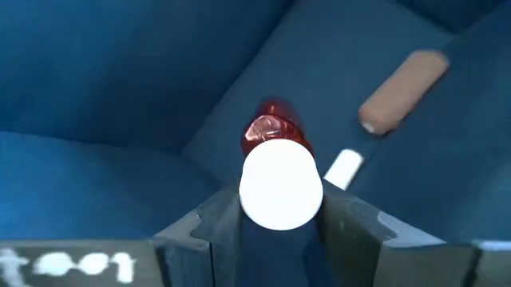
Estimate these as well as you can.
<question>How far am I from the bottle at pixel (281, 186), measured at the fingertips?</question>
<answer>It measures 2.4 cm.</answer>
